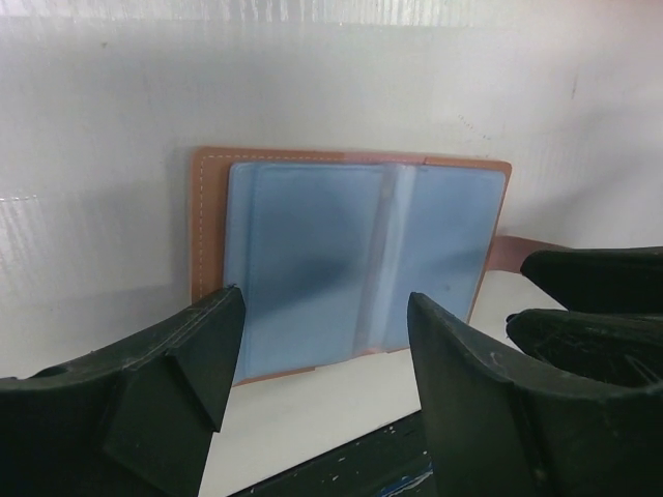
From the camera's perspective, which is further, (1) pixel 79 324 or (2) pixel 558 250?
(2) pixel 558 250

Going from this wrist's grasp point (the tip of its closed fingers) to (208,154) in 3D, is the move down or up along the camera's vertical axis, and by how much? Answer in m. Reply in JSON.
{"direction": "up", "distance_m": 0.048}

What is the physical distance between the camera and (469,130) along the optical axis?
0.618ft

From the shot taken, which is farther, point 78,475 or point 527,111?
point 527,111

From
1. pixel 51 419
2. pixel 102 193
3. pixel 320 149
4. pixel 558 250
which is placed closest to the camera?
pixel 51 419

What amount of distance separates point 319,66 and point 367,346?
0.440 feet

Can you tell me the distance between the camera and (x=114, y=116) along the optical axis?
0.126 meters

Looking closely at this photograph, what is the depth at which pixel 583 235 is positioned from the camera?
0.265 m

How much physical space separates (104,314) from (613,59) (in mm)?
271

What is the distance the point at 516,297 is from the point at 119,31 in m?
0.246

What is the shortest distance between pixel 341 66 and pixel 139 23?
0.067 metres

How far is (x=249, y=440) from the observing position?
204mm

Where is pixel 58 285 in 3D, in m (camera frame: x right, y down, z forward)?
(-0.089, 0.013, 0.137)

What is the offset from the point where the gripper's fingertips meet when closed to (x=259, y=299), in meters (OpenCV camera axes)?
(-0.023, 0.005, 0.020)

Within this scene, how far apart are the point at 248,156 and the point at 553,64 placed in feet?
0.515

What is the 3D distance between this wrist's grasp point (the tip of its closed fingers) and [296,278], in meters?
0.025

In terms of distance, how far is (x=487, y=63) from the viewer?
17.9cm

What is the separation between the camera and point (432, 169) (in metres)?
0.184

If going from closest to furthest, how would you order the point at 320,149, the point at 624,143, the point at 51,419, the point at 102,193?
the point at 51,419 → the point at 102,193 → the point at 320,149 → the point at 624,143

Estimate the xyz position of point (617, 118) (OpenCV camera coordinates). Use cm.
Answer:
(16.9, -7.4, 23.5)

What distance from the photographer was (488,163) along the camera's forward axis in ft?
0.661

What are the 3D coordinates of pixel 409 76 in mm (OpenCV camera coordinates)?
(33, -69, 165)

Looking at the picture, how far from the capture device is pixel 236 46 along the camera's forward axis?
5.26 inches

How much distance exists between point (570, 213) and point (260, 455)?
0.227 meters

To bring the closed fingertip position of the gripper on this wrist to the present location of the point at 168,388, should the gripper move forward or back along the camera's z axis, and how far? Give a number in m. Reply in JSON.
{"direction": "back", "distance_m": 0.060}

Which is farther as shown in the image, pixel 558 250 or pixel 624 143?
pixel 624 143

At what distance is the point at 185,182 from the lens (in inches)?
5.59
